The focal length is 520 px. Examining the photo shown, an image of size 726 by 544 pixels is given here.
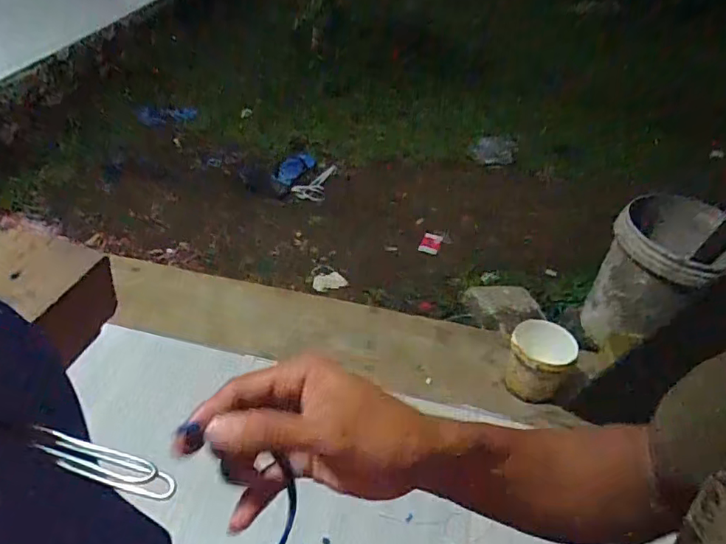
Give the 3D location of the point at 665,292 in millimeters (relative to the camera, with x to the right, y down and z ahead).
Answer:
(701, 47, 1205)

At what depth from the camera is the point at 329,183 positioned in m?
1.660

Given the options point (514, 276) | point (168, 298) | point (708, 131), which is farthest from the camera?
point (514, 276)

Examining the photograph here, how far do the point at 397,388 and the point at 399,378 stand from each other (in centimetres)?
2.4

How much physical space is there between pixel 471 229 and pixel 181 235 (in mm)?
915

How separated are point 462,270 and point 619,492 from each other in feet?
4.330

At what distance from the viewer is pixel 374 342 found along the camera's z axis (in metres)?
1.160

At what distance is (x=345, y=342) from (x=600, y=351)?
0.549 meters

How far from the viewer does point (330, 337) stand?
1151mm

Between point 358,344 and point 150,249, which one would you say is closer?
point 358,344

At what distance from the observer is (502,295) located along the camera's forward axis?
1523mm

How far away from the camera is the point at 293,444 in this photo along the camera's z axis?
0.242 metres

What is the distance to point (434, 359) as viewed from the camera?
1166 mm

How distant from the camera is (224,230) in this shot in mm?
1676

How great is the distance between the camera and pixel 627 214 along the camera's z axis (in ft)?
4.048

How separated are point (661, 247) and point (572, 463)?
107.3cm

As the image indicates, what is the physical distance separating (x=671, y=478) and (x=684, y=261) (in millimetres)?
1033

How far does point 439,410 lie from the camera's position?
2.970ft

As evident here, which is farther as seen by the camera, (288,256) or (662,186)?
(288,256)

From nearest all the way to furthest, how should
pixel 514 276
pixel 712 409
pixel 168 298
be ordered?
1. pixel 712 409
2. pixel 168 298
3. pixel 514 276

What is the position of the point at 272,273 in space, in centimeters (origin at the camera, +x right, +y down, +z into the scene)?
(-30.6, 0.6, 176.4)

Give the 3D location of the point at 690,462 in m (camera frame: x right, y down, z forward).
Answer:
(0.185, 0.108, 0.295)

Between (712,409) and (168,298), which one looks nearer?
(712,409)
